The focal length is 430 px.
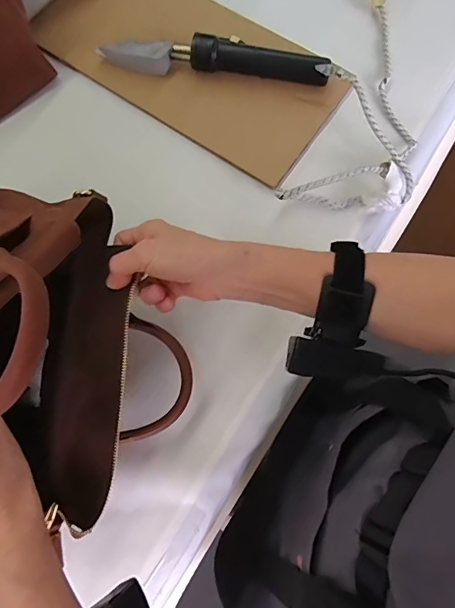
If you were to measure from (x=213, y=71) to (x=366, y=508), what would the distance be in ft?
1.593

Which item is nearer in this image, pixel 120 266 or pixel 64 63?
pixel 120 266

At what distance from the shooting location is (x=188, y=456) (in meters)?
0.399

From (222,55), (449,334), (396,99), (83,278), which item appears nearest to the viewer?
(449,334)

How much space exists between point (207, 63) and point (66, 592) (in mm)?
519

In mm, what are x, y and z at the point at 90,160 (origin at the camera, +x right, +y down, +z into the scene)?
(-167, -175, 524)

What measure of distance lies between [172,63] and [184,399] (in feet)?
1.309

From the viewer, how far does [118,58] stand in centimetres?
51.6

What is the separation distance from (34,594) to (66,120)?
486mm

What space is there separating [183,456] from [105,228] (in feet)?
0.713

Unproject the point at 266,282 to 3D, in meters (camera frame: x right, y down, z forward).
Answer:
(0.029, -0.016, 0.318)

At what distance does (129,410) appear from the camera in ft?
1.342

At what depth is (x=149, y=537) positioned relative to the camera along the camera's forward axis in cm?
38.3

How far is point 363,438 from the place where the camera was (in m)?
0.352

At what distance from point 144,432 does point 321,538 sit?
166mm

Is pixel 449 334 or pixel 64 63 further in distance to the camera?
pixel 64 63

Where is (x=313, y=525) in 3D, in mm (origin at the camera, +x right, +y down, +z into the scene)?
(70, 181, 352)

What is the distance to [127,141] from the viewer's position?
0.519m

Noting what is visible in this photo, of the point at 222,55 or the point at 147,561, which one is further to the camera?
the point at 222,55

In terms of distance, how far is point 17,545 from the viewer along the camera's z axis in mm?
243

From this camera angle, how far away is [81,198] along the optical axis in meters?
0.368

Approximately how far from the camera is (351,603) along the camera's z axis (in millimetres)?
287

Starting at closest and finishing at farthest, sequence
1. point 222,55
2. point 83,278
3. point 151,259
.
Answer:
1. point 151,259
2. point 83,278
3. point 222,55
